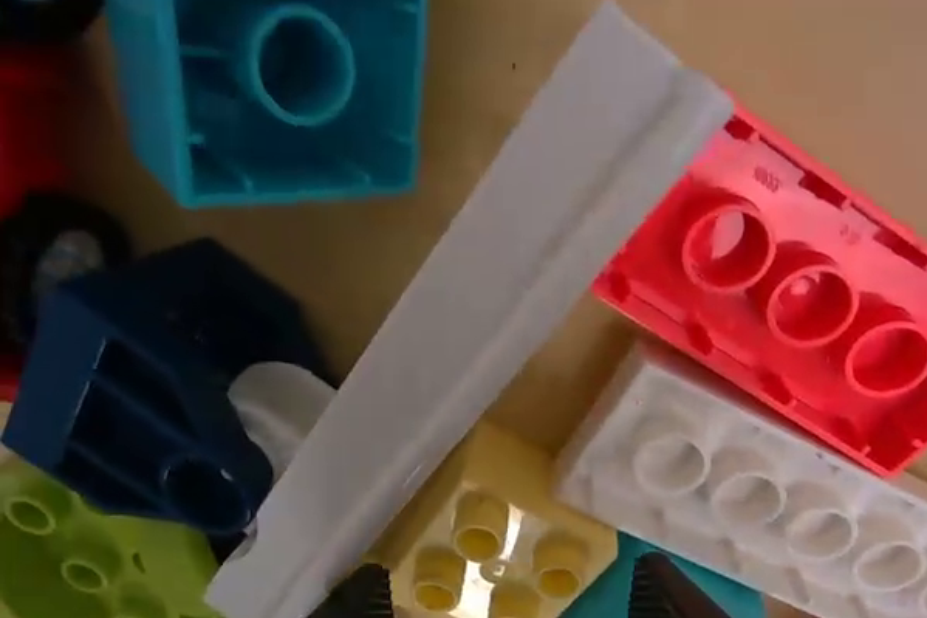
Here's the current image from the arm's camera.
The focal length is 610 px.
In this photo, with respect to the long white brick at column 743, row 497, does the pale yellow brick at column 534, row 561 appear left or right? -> Left.
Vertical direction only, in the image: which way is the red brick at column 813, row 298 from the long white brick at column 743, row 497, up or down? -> Up.
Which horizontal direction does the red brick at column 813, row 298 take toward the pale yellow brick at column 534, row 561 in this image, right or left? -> Left.
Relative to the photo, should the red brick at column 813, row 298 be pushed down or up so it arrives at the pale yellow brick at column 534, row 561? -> Down.
